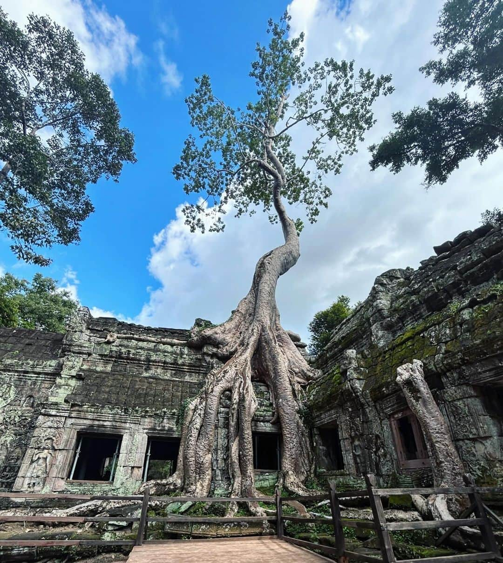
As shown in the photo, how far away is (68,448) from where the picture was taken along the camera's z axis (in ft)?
22.2

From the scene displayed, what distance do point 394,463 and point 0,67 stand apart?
17.3m

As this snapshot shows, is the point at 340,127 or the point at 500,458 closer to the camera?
the point at 500,458

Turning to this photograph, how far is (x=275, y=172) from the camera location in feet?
48.5

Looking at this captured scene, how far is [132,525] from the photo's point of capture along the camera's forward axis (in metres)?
4.90

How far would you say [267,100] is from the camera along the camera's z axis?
16.6m

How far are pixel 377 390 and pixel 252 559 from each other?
10.2 feet

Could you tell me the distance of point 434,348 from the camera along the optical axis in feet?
14.7

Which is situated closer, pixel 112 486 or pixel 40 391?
pixel 112 486

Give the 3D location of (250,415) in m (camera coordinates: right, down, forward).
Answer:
(-0.02, 3.02, 7.15)

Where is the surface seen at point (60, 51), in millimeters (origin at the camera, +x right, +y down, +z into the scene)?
(-7882, -9485, 13109)

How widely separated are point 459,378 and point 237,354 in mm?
5687

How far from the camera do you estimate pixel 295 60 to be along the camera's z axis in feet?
53.0

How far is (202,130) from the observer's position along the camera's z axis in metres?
16.5

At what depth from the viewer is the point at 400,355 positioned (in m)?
5.07

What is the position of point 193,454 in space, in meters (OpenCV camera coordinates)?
(-1.19, 3.53, 6.50)

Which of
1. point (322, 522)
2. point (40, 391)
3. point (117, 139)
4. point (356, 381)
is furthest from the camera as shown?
point (117, 139)

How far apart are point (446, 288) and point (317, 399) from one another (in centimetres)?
360

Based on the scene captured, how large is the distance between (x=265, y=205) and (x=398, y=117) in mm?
8342

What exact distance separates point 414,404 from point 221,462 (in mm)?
4503

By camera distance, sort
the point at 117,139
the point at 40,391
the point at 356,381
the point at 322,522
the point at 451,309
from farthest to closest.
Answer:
the point at 117,139 > the point at 40,391 > the point at 356,381 > the point at 451,309 > the point at 322,522

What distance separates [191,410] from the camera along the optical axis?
7238 millimetres

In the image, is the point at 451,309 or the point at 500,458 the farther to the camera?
the point at 451,309
